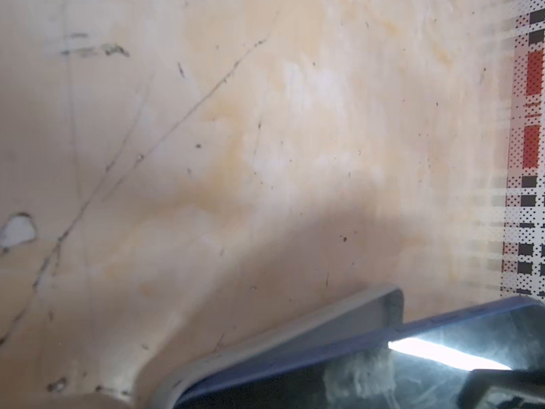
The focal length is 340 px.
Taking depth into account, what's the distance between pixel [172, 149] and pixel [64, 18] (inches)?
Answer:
1.4 in
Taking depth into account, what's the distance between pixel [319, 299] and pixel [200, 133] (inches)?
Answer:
3.5 in
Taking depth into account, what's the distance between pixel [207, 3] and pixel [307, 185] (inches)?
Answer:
2.8 in
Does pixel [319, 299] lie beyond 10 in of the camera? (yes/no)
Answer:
no
